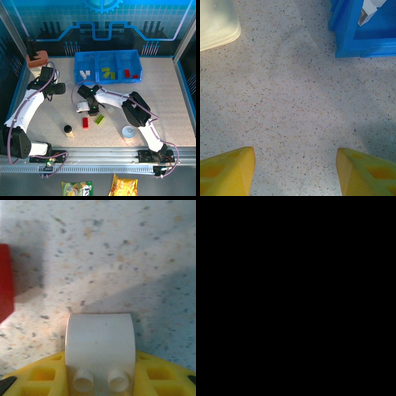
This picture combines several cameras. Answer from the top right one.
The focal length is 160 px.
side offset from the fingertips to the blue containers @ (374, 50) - Right: 4.6 in
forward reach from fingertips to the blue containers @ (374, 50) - 6.9 in
